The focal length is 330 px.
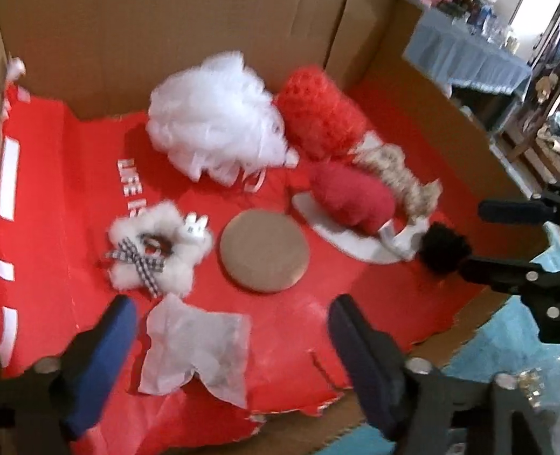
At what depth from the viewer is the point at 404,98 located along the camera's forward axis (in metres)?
0.309

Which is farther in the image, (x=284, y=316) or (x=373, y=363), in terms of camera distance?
(x=284, y=316)

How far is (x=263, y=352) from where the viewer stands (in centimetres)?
17.0

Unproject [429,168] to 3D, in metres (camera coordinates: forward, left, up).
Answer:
(0.297, -0.148, 0.055)

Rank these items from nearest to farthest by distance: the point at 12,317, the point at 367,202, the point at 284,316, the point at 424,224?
the point at 12,317 → the point at 284,316 → the point at 367,202 → the point at 424,224

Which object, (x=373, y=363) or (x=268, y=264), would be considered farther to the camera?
(x=268, y=264)

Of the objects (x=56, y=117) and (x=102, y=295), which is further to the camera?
(x=56, y=117)

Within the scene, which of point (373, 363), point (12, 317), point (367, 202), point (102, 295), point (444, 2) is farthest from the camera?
point (444, 2)

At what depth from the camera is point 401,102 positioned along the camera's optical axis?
0.313 m

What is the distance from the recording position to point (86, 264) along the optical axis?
157mm

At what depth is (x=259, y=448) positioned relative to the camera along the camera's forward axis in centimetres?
12.1

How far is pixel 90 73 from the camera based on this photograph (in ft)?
0.636

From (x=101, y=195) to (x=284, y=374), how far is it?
0.521 ft

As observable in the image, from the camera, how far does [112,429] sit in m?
0.117

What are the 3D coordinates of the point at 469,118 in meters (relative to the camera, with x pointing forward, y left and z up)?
(0.252, -0.175, 0.094)

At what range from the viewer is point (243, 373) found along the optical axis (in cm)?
15.3

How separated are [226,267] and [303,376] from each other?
0.076 m

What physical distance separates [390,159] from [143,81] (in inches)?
8.28

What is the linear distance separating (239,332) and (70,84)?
210 millimetres

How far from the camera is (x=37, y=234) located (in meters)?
0.141

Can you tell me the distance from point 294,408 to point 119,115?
24.8 centimetres

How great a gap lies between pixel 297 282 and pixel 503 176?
0.202 metres

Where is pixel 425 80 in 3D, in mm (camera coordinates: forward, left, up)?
(279, -147, 139)
